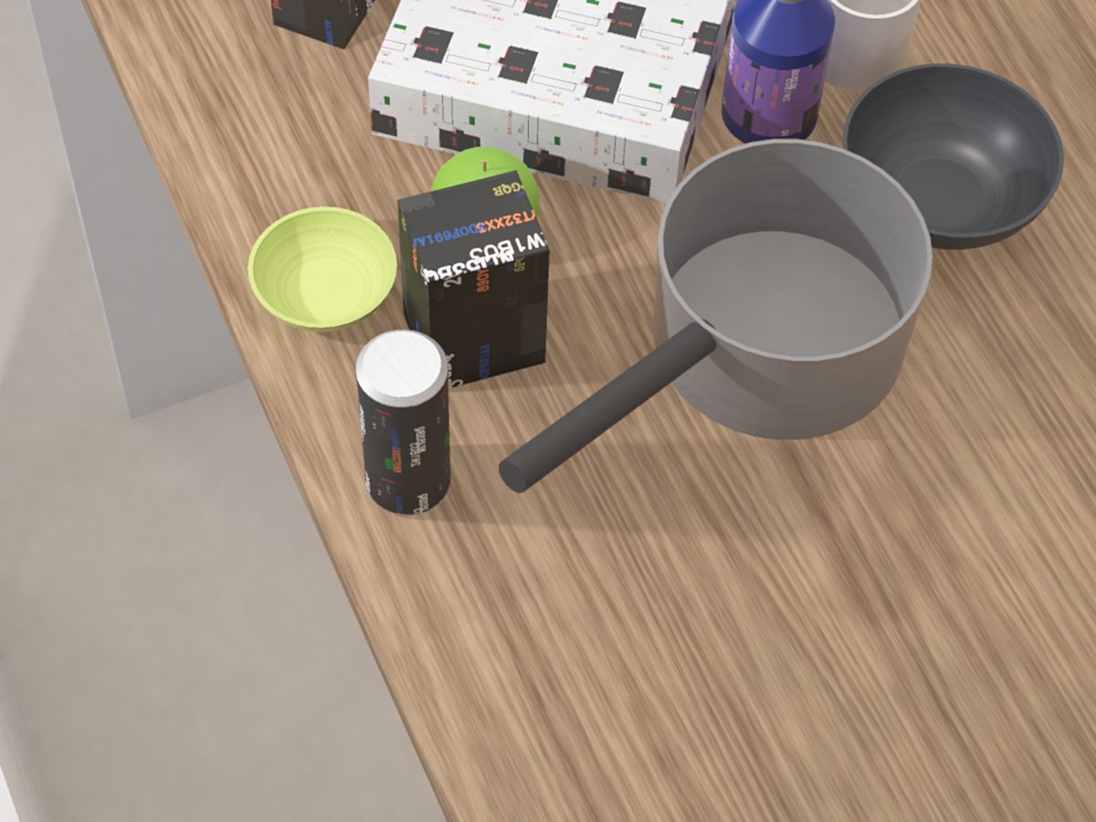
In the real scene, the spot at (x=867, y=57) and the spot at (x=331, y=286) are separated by 0.40m, point to point.
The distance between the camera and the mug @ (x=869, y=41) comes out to 1.60m.
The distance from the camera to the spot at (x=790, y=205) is 1.55m.
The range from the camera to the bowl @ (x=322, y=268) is 1.55m.
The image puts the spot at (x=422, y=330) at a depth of 1.48m.
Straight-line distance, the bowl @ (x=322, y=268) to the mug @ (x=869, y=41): 0.40m.
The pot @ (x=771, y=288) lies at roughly 1.55m from the camera.
